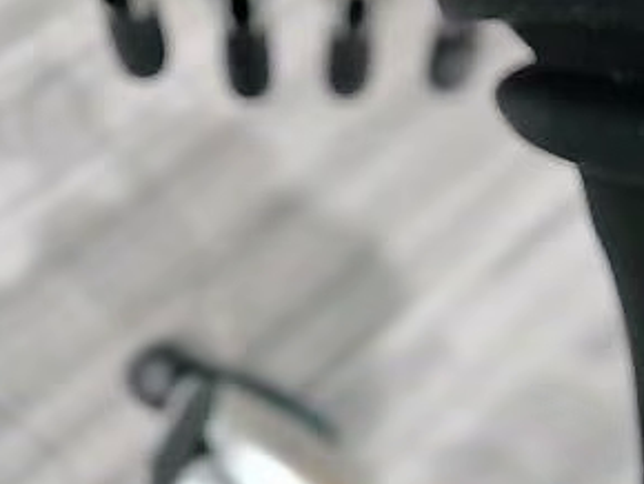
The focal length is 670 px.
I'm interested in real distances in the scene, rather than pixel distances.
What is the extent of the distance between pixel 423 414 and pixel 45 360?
320 millimetres

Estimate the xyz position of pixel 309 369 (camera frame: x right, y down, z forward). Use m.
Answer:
(-0.011, 0.108, 0.573)

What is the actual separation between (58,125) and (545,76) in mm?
531

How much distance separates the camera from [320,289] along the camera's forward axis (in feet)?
1.911

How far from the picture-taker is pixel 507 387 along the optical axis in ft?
2.021

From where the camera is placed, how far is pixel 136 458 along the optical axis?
53.2 cm

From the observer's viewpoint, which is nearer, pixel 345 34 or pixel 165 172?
pixel 345 34

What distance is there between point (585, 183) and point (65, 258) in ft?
1.675

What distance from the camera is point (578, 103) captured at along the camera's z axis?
74 mm

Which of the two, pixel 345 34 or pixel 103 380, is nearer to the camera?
pixel 345 34

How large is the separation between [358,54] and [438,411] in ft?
1.568

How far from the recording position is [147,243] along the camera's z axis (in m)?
0.551

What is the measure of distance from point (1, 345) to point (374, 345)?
0.308 meters

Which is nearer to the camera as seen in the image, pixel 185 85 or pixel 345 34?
pixel 345 34

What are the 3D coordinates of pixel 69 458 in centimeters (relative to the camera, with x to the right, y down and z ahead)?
(-19.9, 17.1, 52.0)

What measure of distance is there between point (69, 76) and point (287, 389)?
32.2 centimetres

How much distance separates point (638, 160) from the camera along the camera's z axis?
7.0 cm

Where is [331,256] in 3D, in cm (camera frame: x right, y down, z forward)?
(0.8, 1.2, 58.8)

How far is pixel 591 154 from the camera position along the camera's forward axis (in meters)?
0.074

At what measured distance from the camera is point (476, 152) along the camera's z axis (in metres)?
0.632

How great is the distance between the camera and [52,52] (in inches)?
21.50
